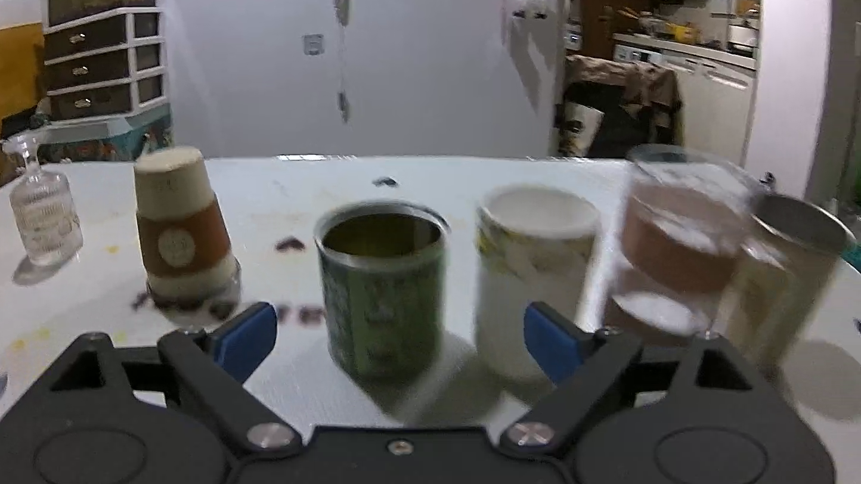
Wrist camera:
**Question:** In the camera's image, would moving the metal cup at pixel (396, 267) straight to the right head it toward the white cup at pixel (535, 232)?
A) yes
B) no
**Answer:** A

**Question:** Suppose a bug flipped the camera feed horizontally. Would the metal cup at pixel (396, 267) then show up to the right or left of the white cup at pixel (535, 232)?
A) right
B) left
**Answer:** A

